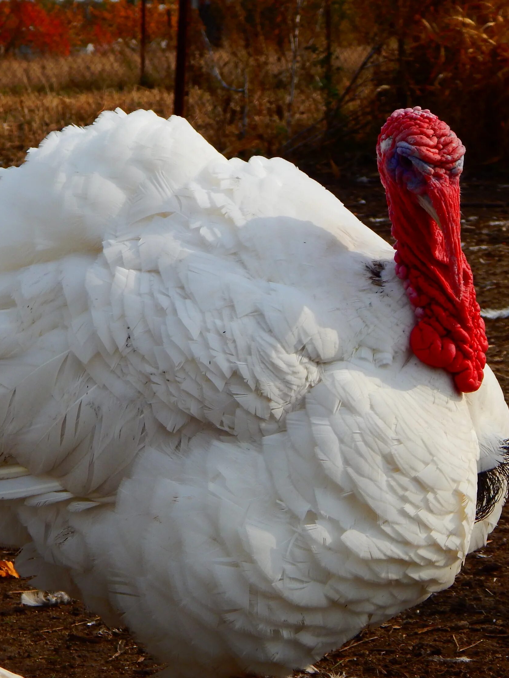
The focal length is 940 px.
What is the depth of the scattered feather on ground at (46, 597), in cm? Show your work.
Opposite edges: (20, 599), (72, 599)
True size ≈ 19.2 cm
Size in pixels = 72 - 20 = 52 px
Depth = focal length × true size / size in pixels = 940 × 19.2 / 52 = 347.1 cm
